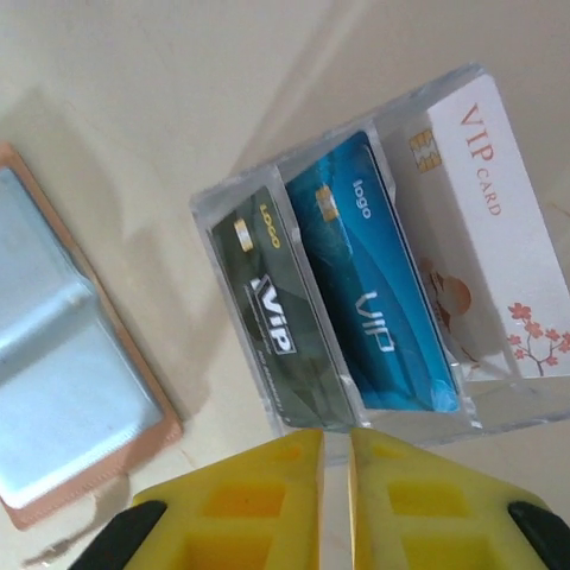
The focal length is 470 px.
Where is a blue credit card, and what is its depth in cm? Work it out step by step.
Pixel: (354, 246)
Endpoints: (323, 157), (414, 408)
Size in the image = sqrt((414 - 323)^2 + (408 - 157)^2) = 267 px
True size ≈ 8.8 cm
Distance = focal length * true size / size in the image = 470 * 8.8 / 267 = 15.5 cm
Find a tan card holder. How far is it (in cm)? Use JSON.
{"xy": [62, 406], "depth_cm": 21.2}
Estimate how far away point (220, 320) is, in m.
0.208
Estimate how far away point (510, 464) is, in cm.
19.4
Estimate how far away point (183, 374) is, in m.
0.213
